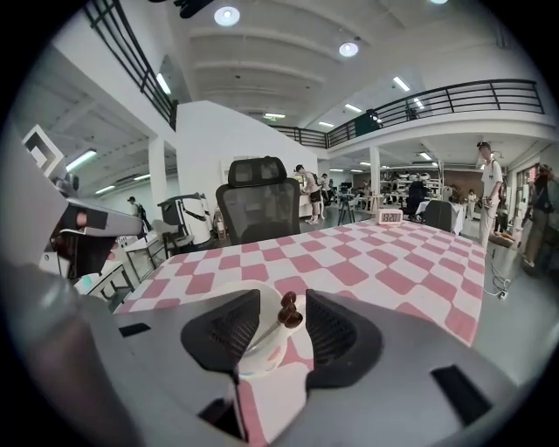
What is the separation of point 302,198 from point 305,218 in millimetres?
799

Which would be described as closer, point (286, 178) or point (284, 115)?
point (286, 178)

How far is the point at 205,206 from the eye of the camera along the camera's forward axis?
2.693m

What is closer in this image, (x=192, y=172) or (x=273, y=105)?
(x=192, y=172)

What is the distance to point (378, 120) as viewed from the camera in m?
3.309

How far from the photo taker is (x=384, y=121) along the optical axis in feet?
10.107

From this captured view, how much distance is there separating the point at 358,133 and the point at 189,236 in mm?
6115

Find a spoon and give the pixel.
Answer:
(287,313)

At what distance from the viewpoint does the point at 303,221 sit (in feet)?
14.079

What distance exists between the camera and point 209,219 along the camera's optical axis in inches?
108.96

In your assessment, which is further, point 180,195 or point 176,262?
point 180,195

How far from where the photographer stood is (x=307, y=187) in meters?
3.671

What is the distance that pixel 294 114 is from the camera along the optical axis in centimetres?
577.4

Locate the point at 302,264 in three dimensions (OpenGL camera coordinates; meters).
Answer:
(0.055, -0.109, -0.351)

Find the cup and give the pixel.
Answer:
[254,341]

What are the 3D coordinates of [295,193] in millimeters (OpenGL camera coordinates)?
(84, 202, -844)

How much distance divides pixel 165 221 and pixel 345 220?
4333 millimetres

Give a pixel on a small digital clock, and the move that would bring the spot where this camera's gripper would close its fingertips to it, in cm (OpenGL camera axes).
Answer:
(389, 216), offset (55.6, 9.1, -46.1)

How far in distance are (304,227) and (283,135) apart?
8.933 ft

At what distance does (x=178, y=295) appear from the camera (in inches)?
9.20
